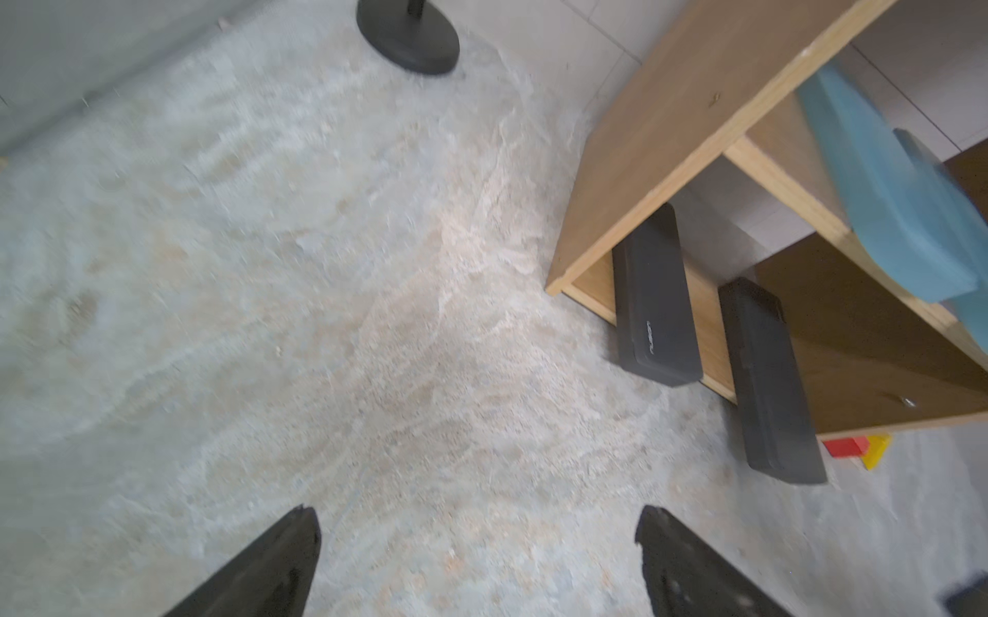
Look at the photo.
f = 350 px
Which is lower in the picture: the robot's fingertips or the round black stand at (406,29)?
The robot's fingertips
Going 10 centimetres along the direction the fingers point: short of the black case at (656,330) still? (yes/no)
Yes
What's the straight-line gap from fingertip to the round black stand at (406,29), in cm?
Roughly 42.8 centimetres
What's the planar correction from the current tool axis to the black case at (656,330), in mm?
Right: 147 millimetres, down: 48 millimetres
